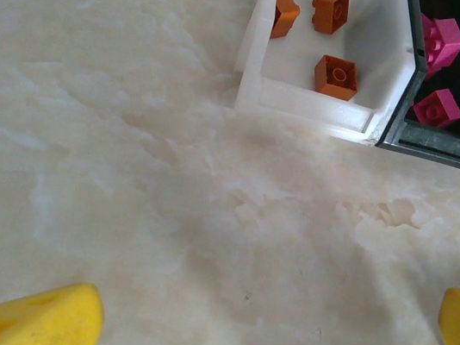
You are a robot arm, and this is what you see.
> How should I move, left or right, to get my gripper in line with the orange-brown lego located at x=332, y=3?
Confirmed: right.
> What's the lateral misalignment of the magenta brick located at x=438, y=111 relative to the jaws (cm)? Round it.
For the magenta brick located at x=438, y=111: 16 centimetres right.
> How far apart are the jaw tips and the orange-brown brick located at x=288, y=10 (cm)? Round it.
The gap is 26 centimetres.
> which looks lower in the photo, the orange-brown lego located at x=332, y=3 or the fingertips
The fingertips are lower in the photo.
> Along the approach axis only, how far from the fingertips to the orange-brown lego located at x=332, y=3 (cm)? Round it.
Looks like 28 centimetres.
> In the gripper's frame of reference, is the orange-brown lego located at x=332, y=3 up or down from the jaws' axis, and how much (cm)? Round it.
The gripper's vertical error to the orange-brown lego located at x=332, y=3, expressed in its own frame, is 8 centimetres up.
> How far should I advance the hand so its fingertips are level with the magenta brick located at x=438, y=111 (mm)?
About 250 millimetres, forward only.
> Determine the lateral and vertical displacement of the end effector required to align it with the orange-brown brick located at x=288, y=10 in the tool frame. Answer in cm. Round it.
The in-plane displacement from the gripper axis to the orange-brown brick located at x=288, y=10 amounts to 1 centimetre right and 7 centimetres up.
